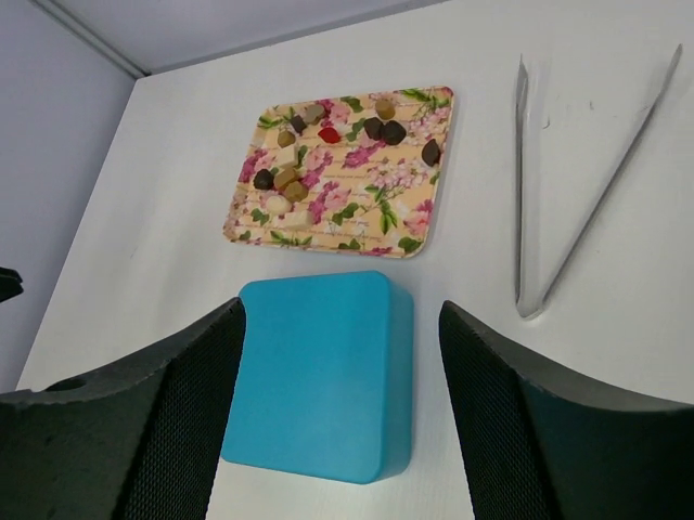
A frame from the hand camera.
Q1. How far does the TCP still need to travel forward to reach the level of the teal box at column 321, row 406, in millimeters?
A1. 58 millimeters

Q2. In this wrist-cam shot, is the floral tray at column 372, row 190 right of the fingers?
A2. yep

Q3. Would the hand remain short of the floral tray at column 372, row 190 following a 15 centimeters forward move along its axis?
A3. yep

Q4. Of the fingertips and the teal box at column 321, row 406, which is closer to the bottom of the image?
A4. the teal box at column 321, row 406

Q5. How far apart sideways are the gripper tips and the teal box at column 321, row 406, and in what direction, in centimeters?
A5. left 2.1 centimeters

